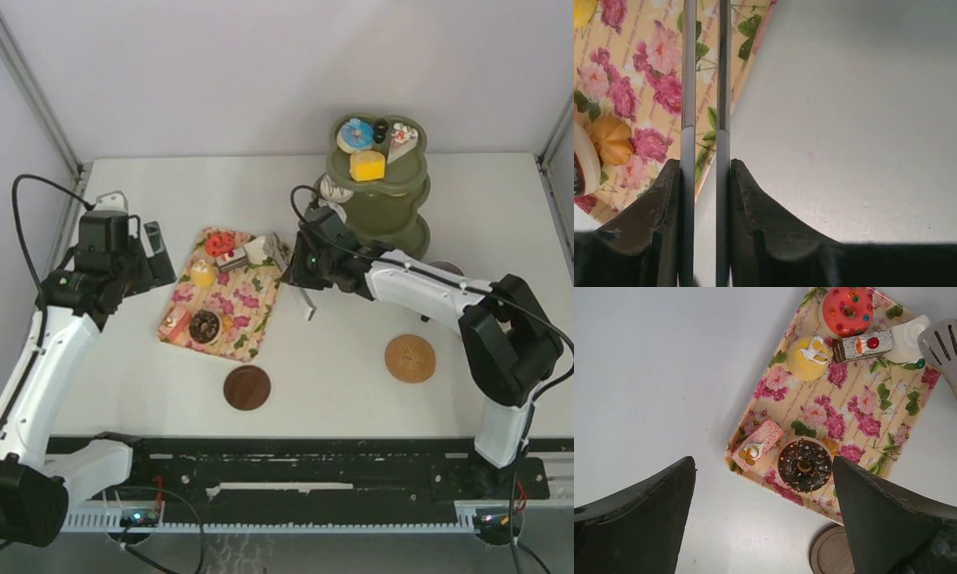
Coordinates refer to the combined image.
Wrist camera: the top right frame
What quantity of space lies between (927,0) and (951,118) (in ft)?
0.206

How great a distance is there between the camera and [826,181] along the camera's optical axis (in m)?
0.233

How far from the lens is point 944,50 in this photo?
19.4cm

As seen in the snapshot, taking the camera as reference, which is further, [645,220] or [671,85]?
[671,85]

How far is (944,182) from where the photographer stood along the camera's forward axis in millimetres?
210

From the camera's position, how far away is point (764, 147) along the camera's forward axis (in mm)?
242

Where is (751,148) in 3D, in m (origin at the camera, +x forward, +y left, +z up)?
(0.246, 0.011, -0.003)

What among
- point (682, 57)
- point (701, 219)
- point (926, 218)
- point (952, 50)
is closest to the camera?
point (952, 50)

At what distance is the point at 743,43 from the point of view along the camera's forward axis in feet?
0.740

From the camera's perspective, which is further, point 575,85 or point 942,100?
point 575,85

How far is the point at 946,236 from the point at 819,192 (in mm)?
72

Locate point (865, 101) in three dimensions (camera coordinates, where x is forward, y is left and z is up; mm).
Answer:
(213, -57, 25)

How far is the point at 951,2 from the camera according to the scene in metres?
0.188

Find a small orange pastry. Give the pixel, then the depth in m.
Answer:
(610,139), 0.270 m

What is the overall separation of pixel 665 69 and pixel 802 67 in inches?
3.92

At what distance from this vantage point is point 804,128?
0.753 ft

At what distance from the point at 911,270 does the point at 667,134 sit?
0.246 metres

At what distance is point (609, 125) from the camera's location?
271mm
